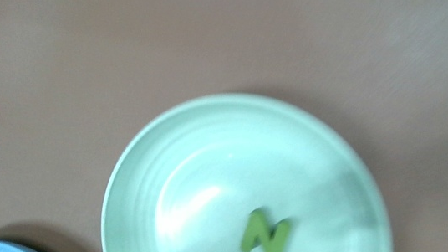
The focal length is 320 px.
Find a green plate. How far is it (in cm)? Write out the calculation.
Pixel: (225, 157)
Edges: (104, 204), (384, 206)
Apparent size = sqrt((384 - 104)^2 + (206 - 204)^2) = 280 px
Actual size ≈ 19.0 cm
Distance from the camera = focal length * actual size / apparent size = 320 * 19.0 / 280 = 21.7 cm
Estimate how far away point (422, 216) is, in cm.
21.3
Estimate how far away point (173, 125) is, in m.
0.222
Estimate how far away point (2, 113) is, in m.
0.282
